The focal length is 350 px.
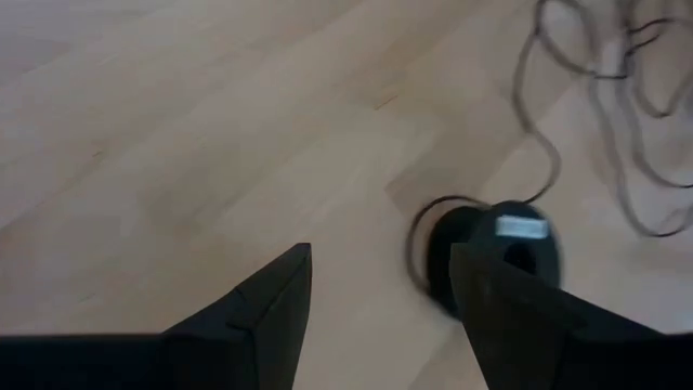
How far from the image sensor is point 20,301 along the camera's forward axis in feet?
0.408

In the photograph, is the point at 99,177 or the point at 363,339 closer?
the point at 99,177

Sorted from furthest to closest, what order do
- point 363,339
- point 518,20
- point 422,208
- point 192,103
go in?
point 518,20, point 422,208, point 363,339, point 192,103

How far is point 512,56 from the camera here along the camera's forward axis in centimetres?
24.0

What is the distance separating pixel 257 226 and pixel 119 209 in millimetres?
55

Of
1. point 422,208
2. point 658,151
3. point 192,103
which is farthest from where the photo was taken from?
point 658,151

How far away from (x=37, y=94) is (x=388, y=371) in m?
0.194

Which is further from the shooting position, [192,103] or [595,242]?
[595,242]

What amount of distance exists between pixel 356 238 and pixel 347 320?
40mm

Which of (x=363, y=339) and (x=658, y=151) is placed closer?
(x=363, y=339)

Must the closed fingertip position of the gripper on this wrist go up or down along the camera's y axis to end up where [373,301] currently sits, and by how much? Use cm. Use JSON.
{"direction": "down", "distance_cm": 3.4}

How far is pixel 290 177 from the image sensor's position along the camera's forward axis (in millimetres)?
169

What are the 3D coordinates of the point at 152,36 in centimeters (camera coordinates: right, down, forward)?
(-8.5, -7.0, 15.1)

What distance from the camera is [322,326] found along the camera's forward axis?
16.7 centimetres

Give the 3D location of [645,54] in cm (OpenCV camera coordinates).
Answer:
(26.3, -12.7, 30.8)

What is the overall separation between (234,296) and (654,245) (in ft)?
1.135

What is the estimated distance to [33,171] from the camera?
0.426 feet

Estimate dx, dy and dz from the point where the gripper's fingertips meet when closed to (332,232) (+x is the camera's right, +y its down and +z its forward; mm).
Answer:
(-18, -2, 65)

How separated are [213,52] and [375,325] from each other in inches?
6.02

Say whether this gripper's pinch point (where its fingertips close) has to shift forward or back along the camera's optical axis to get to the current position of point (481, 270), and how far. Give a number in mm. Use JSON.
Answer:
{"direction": "back", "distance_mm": 25}

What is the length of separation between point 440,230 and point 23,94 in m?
0.194

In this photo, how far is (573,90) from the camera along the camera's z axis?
263 mm

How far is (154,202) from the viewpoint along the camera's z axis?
0.145 meters

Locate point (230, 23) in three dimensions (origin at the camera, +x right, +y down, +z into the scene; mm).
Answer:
(-56, -83, 165)

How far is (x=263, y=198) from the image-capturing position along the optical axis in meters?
0.163

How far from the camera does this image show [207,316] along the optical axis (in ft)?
0.204

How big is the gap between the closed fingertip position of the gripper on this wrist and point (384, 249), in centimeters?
7.6
